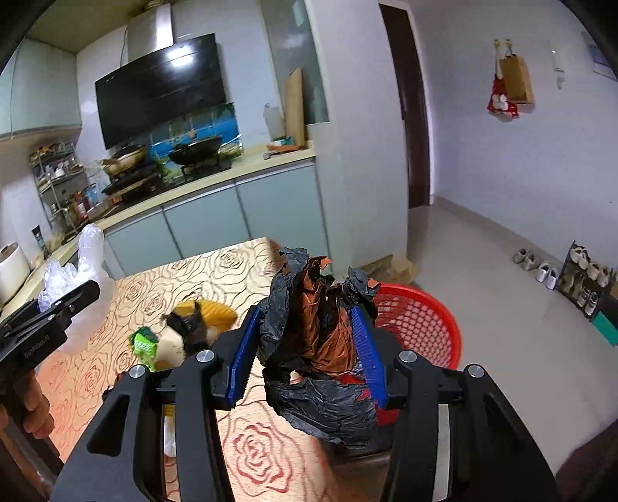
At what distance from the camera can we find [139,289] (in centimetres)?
46.0

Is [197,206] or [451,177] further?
[451,177]

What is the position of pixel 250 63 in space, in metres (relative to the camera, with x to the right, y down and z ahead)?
(-0.363, -1.229, 1.140)

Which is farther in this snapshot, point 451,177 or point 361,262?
point 451,177

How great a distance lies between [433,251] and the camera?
149.5 centimetres

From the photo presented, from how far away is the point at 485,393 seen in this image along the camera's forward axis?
4.9 centimetres

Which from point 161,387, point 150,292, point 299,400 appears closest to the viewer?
point 161,387

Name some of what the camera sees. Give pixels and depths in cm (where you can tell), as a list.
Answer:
- pale paper cup [170, 348]: 24.8 cm
- red mesh basket [421, 324]
- green snack wrapper [145, 346]: 25.0 cm

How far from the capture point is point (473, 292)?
110.2 centimetres

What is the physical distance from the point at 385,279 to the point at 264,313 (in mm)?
985

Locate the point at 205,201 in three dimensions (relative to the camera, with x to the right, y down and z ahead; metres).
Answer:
(-0.455, -0.233, 0.980)

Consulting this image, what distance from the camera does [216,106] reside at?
1.223 metres

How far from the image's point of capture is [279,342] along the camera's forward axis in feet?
0.324

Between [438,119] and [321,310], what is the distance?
230.1 cm

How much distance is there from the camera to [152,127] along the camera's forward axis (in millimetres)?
1065

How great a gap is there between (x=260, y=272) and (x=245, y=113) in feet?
4.333

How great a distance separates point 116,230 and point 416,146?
2330mm

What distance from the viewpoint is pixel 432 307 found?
306mm
